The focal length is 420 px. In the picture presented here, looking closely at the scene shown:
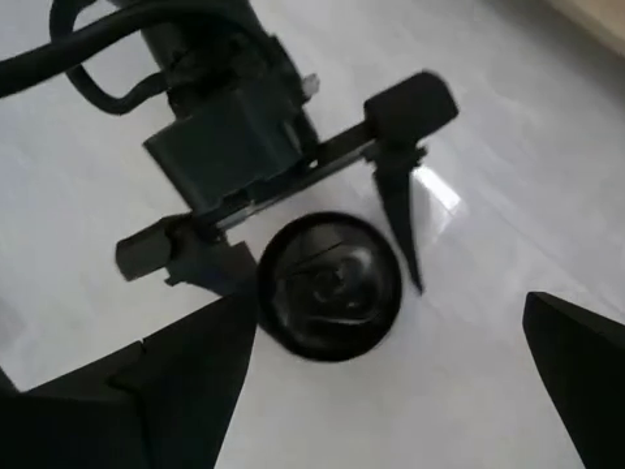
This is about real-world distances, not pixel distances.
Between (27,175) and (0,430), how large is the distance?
0.411 metres

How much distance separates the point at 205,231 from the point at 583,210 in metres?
0.245

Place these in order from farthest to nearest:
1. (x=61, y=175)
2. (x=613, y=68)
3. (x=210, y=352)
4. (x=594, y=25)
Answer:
(x=61, y=175) > (x=613, y=68) > (x=594, y=25) > (x=210, y=352)

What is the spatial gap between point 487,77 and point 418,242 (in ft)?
0.447

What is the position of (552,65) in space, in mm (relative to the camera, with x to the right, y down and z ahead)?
(177, -125, 293)

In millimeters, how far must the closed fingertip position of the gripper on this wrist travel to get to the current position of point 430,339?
188

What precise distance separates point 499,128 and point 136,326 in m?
0.309

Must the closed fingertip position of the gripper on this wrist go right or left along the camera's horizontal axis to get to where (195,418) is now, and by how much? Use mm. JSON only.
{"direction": "left", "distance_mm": 42}

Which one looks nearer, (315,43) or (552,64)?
(552,64)

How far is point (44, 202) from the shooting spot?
37.5 cm

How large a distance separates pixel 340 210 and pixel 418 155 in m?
0.117

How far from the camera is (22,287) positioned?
0.364 m

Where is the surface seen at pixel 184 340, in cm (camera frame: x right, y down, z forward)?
(-2.2, 1.9, 7.7)

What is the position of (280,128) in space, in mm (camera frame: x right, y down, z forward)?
(-12, -41, 164)

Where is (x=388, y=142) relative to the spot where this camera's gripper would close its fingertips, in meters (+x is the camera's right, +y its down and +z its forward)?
(0.014, -0.062, 0.086)

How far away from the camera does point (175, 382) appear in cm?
6.9

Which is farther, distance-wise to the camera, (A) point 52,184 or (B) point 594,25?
(A) point 52,184

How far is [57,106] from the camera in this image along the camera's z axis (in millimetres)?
392

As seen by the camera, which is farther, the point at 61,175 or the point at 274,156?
the point at 61,175

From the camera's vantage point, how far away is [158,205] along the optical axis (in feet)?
1.144

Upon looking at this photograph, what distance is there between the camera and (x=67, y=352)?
341 millimetres

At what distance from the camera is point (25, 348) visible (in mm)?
350

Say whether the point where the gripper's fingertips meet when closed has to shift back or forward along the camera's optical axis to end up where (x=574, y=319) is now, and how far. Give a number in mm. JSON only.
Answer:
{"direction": "back", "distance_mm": 27}

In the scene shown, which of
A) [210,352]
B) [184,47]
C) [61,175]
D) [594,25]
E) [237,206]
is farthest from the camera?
[61,175]

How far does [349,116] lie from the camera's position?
1.060ft

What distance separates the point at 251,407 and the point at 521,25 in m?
0.344

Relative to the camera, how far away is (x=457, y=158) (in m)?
0.297
